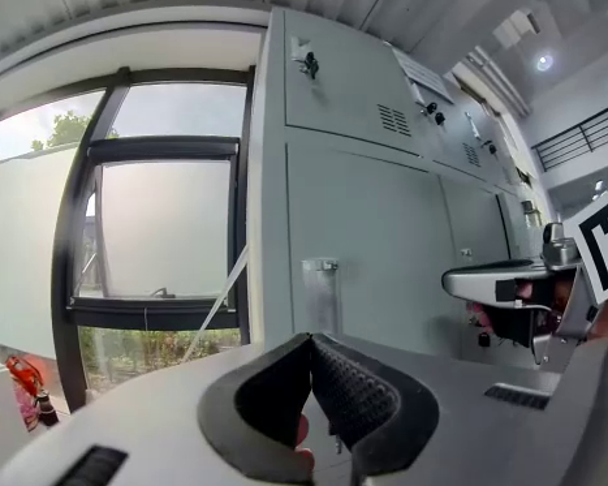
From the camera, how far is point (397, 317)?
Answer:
Point (397, 317) sits about 23.2 cm away.
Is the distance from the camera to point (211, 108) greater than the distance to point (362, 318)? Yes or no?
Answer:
Yes
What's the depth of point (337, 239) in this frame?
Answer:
Its depth is about 22.6 cm.
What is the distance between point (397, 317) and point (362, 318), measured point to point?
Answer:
It's about 5.5 cm.
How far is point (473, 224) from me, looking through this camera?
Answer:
It's roughly 33.0 cm from the lens.
